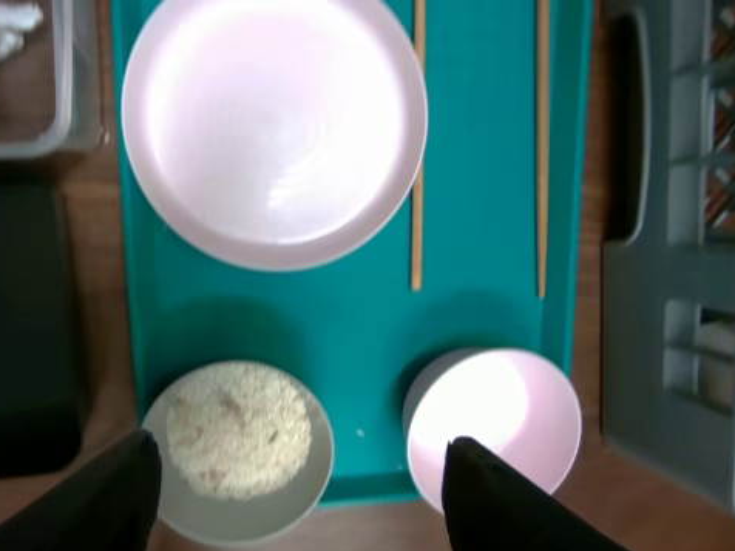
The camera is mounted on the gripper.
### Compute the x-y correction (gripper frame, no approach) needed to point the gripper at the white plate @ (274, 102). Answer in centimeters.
Left by 1.9 centimetres / up by 3.3 centimetres.

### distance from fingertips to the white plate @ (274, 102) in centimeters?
Approximately 26.8 centimetres.

